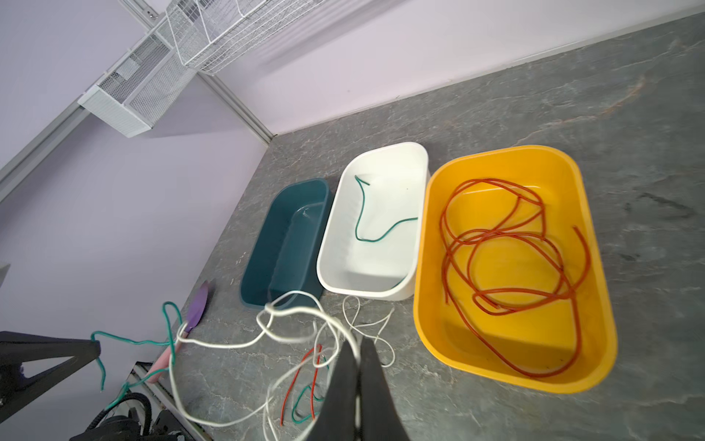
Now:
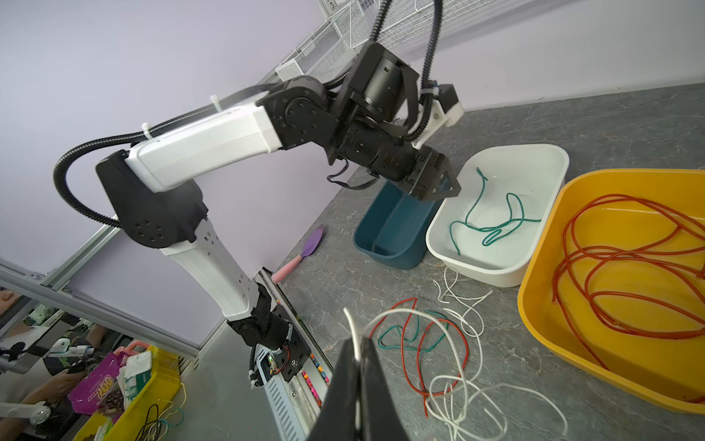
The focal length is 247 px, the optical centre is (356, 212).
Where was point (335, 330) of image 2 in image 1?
[240, 419]
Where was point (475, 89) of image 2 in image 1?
[340, 95]
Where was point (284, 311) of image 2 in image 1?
[172, 418]
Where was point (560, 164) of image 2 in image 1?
[422, 158]
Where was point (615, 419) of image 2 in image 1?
[521, 407]
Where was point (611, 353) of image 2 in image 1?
[503, 338]
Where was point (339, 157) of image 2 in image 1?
moved
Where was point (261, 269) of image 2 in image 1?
[135, 366]
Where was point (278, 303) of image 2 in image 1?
[162, 409]
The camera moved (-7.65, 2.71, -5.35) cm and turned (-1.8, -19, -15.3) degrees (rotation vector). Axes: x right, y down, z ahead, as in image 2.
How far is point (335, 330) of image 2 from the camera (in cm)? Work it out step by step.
Same point in image 1: (240, 419)
Lens distortion: small, but non-square pixels can throw off triangulation
Estimated depth ≈ 51.4 cm
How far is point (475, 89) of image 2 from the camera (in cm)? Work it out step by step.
Same point in image 1: (340, 95)
Lens distortion: small, but non-square pixels can throw off triangulation
Estimated depth ≈ 69.7 cm
